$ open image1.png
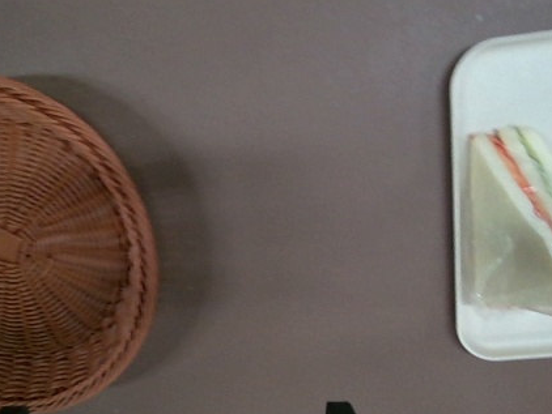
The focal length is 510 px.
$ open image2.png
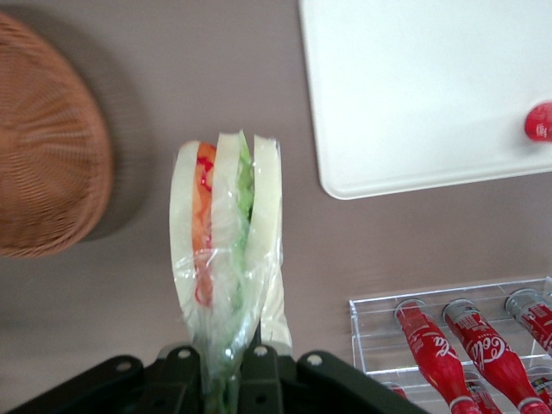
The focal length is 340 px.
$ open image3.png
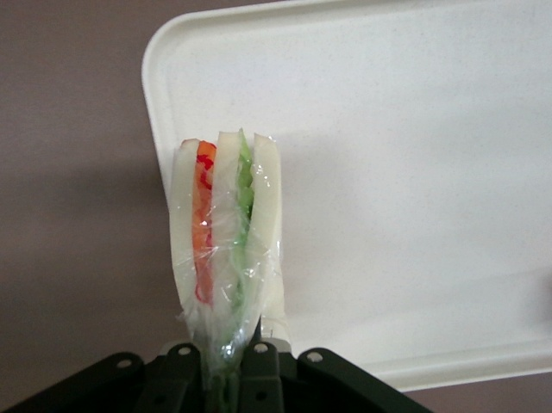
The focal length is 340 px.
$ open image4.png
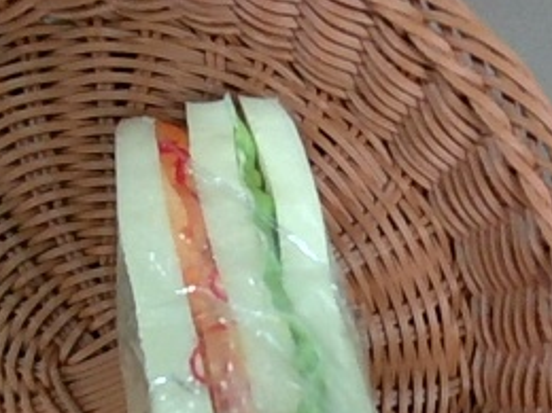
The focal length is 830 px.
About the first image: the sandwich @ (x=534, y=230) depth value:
373 millimetres.
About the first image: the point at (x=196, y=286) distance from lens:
454 millimetres.
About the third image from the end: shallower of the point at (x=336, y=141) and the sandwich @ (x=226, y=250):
The sandwich @ (x=226, y=250).
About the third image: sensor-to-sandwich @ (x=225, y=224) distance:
137 millimetres.
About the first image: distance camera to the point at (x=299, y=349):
463 millimetres.
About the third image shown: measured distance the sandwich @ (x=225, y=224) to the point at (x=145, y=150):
111 millimetres.
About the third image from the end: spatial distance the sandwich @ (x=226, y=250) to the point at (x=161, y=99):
348 millimetres.
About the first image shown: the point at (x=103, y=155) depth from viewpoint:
375 millimetres.
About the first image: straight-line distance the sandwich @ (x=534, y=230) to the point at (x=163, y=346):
329 millimetres.
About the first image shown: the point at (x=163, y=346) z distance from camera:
469 millimetres.
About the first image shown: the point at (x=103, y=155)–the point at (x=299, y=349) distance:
243 millimetres.
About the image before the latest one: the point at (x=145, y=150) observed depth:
215 millimetres.
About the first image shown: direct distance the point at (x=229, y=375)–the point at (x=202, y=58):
287 millimetres.
